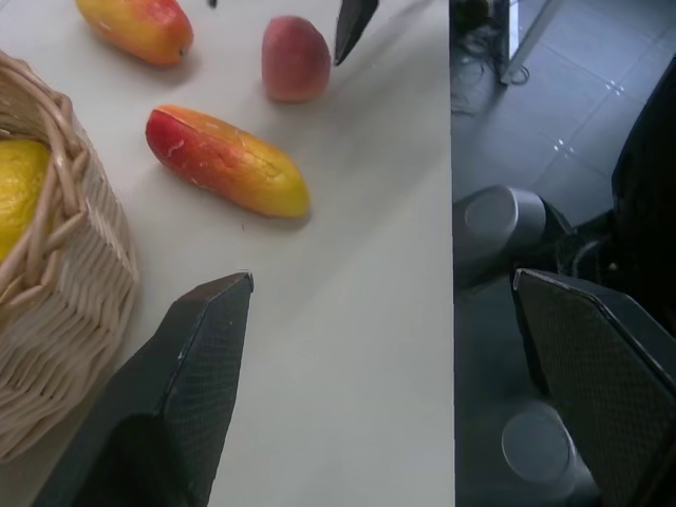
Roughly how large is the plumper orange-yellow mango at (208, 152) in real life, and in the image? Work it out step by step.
Real size ≈ 11.2 cm
Opposite edges: (147, 125), (308, 198)
Size in pixels = sqrt((308 - 147)^2 + (198 - 125)^2) = 177 px
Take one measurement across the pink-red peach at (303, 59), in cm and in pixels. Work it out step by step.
Real size ≈ 5.0 cm
Opposite edges: (262, 59), (330, 59)
Size in pixels = 330 - 262 = 68 px
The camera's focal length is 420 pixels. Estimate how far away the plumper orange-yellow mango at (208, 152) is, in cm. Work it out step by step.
Depth = focal length * real size / size in pixels = 420 * 11.2 / 177 = 26.6 cm
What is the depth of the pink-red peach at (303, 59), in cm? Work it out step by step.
Depth = focal length * real size / size in pixels = 420 * 5.0 / 68 = 30.9 cm
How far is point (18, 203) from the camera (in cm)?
20.1
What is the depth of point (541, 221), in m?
0.423
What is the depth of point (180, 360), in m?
0.062
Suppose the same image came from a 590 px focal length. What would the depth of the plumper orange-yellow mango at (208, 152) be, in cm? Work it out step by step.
Depth = focal length * real size / size in pixels = 590 * 11.2 / 177 = 37.3 cm
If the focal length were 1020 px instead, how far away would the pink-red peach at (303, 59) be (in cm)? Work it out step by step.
Depth = focal length * real size / size in pixels = 1020 * 5.0 / 68 = 75.0 cm
